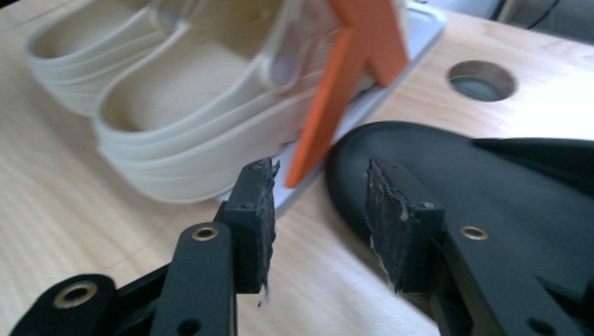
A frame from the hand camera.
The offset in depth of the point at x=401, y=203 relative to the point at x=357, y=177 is -89 millimetres.
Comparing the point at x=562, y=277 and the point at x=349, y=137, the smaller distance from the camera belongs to the point at x=562, y=277.
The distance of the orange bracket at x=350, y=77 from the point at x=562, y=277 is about 127 millimetres.
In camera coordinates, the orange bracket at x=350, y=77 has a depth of 168 millimetres.
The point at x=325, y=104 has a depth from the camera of 161 millimetres.
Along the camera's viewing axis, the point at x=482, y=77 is 257 millimetres out.
